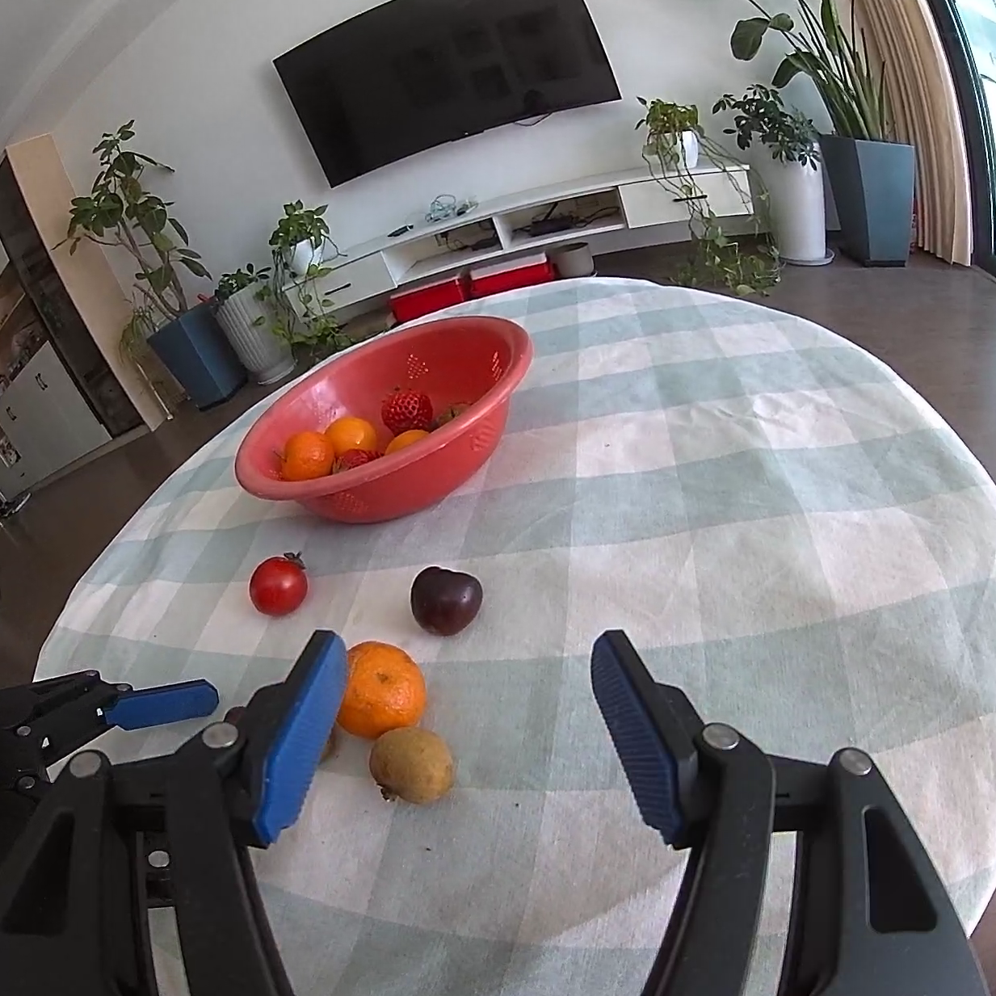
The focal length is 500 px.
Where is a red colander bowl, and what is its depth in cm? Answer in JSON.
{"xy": [474, 362], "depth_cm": 33.3}
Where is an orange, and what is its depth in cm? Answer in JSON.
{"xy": [308, 453], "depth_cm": 28.9}
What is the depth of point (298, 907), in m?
0.128
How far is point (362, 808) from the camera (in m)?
0.156
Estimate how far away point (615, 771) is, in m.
0.139
